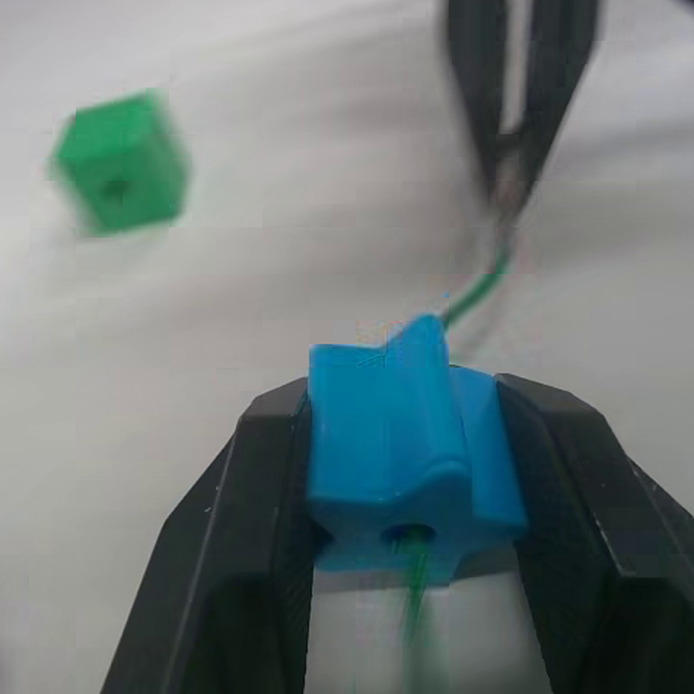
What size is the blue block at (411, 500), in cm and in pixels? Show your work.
Physical size ≈ 3.8 cm
Edge pixels: (376, 345), (431, 586)
Size in pixels = √((431 − 376)² + (586 − 345)²) = 247 px
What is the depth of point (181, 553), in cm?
6.2
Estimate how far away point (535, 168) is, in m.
0.125
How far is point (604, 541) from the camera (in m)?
0.060
